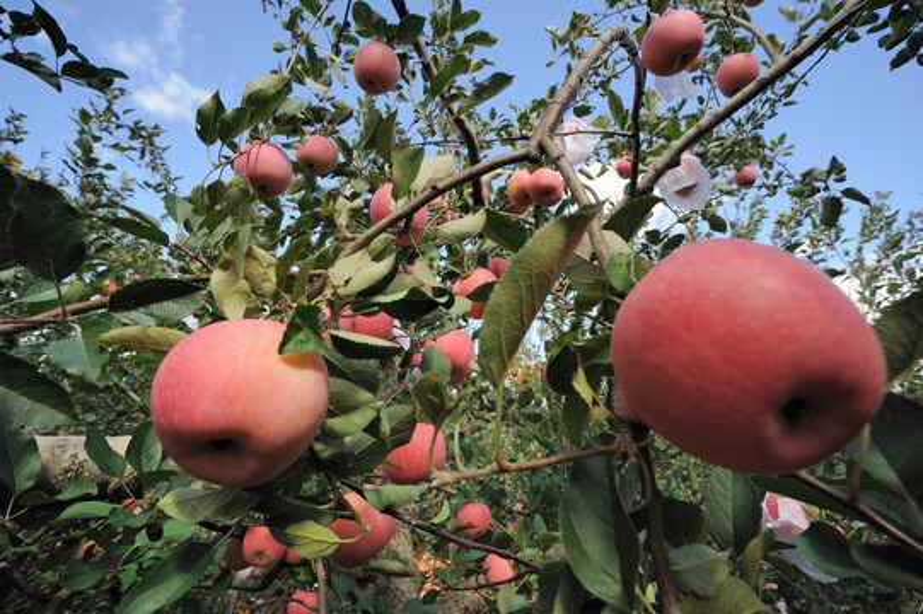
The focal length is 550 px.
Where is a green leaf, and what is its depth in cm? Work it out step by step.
Location: (526, 290)
Endpoints: (481, 369), (586, 208)
Size in the image = sqrt((586 - 481)^2 + (369 - 208)^2) = 192 px
True size ≈ 7.2 cm
Depth = focal length * true size / size in the image = 550 * 7.2 / 192 = 20.6 cm
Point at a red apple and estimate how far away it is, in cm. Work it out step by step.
Location: (748, 359)
Endpoints: (621, 311), (877, 406)
Size in the image = sqrt((877 - 621)^2 + (406 - 311)^2) = 273 px
True size ≈ 9.2 cm
Depth = focal length * true size / size in the image = 550 * 9.2 / 273 = 18.5 cm
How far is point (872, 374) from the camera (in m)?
0.180
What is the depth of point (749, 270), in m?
0.193
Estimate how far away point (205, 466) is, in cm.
25.0
